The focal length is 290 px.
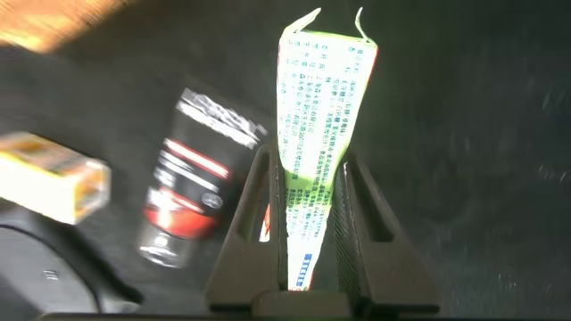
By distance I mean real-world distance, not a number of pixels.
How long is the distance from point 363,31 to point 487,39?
2.55 inches

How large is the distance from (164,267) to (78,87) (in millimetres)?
175

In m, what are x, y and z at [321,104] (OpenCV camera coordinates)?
(0.012, -0.019, 0.095)

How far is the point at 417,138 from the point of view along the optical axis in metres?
0.180

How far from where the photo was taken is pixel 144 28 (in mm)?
192

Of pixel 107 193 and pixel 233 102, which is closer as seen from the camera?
pixel 233 102

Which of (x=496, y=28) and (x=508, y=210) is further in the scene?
(x=508, y=210)

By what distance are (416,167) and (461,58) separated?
6.8 cm

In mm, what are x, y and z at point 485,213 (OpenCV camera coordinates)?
(133, 33, 189)

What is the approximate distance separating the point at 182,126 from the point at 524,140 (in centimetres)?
21.3

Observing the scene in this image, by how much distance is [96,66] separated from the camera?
0.693 ft

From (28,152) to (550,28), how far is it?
35.0 centimetres

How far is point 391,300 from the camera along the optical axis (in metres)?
0.063

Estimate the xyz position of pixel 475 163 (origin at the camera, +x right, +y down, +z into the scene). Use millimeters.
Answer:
(119, 0, 179)

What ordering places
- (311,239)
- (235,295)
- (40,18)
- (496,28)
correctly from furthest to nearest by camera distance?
(40,18)
(496,28)
(311,239)
(235,295)

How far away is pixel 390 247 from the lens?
0.076 meters

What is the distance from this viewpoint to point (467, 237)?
19.8 centimetres

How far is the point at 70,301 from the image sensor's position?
282 mm

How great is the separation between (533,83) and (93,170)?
0.996ft

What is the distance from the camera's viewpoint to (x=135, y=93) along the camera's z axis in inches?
8.38

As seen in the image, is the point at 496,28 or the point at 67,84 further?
the point at 67,84

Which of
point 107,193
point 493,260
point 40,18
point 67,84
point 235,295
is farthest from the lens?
point 107,193

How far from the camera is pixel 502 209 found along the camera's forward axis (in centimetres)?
18.5
